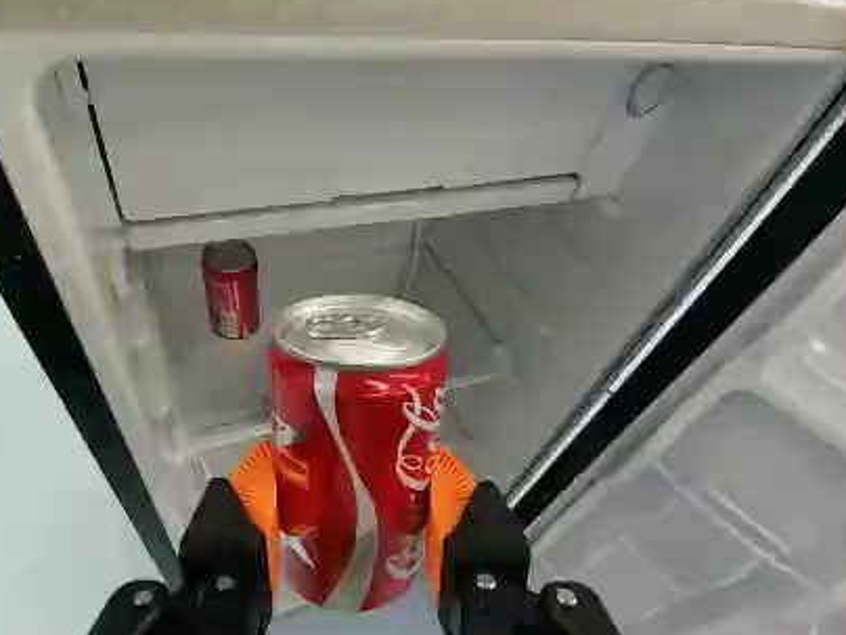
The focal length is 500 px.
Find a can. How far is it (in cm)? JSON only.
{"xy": [354, 361], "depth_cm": 14.5}
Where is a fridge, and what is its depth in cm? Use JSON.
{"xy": [689, 200], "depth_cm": 36.0}
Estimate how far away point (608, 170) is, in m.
0.39
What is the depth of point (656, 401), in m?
0.42
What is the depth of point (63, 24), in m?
0.14
